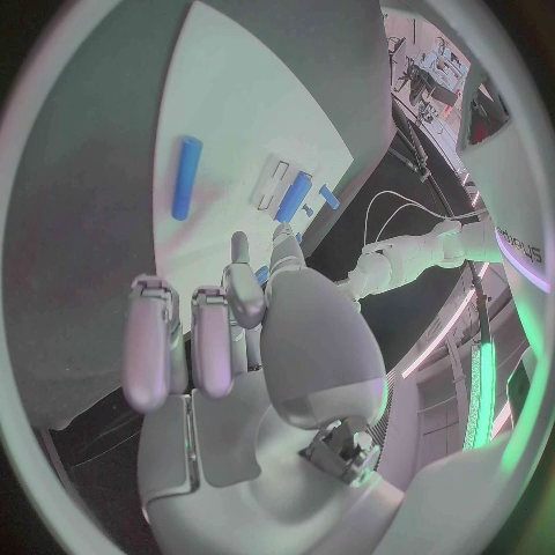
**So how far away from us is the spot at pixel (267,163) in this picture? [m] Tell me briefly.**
Roughly 0.155 meters.

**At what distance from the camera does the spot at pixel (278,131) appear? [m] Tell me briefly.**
Close to 0.131 meters.

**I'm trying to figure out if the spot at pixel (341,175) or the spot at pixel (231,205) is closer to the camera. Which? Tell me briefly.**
The spot at pixel (231,205).

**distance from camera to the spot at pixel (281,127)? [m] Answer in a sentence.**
I'd say 0.131 meters.

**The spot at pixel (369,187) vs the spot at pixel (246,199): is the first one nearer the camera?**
no

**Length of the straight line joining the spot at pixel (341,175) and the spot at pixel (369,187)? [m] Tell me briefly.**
Roughly 0.421 meters.

